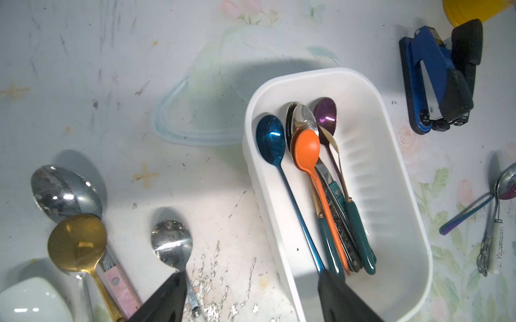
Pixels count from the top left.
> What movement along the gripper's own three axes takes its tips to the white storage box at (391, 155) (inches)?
6.0 in to the right, 0.4 in up and 4.9 in forward to get there.
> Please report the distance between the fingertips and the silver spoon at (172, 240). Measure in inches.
About 4.3 in straight-line.
